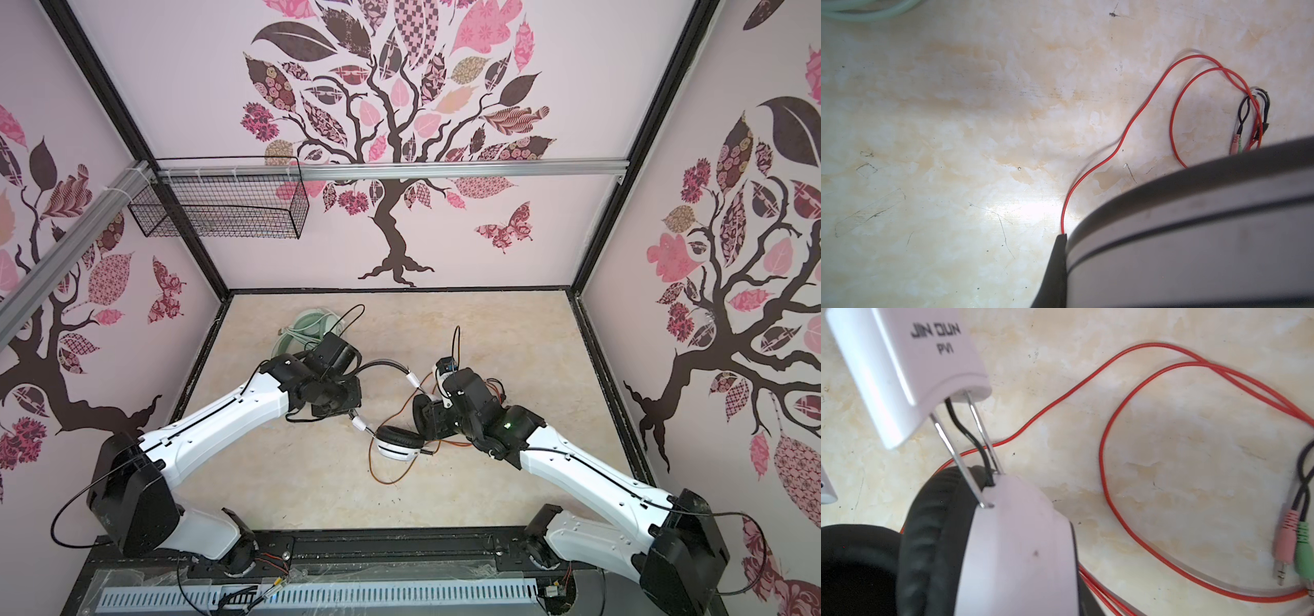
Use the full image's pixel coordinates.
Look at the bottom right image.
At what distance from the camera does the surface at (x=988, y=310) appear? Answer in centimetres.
Looks like 29.2 centimetres.
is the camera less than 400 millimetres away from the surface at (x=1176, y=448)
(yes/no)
Yes
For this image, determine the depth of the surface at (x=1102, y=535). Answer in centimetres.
Roughly 24.2 centimetres.
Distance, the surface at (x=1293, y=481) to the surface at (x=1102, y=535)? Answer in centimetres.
My estimate is 14.1 centimetres.
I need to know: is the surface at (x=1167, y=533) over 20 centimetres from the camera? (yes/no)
Yes
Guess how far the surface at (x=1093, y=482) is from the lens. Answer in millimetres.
That's 249 millimetres.
